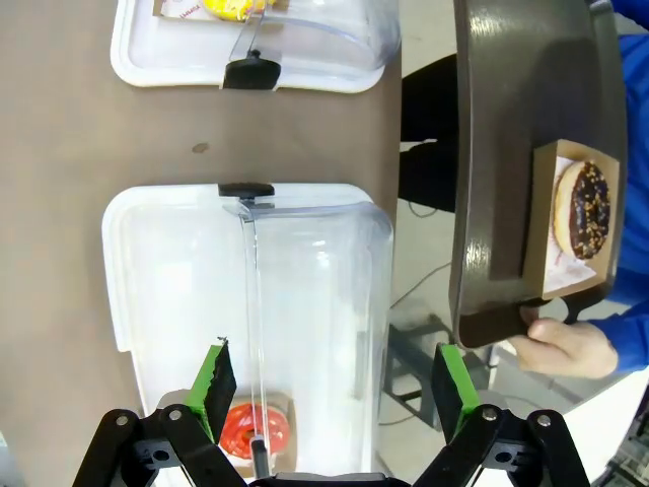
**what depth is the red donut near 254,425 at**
Roughly 41.5cm

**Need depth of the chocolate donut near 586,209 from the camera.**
Roughly 25.9cm

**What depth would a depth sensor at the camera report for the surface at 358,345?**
Roughly 46.5cm

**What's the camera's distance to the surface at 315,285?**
Roughly 43.8cm

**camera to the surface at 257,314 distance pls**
Roughly 42.2cm

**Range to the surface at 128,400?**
Roughly 39.7cm

